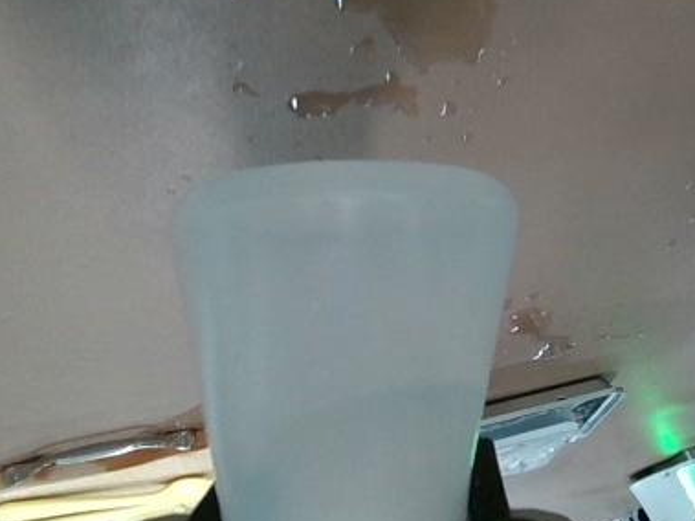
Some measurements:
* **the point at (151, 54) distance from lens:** 22cm.
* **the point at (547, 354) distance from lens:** 56cm.
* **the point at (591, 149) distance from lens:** 32cm.
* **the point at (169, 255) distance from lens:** 32cm.
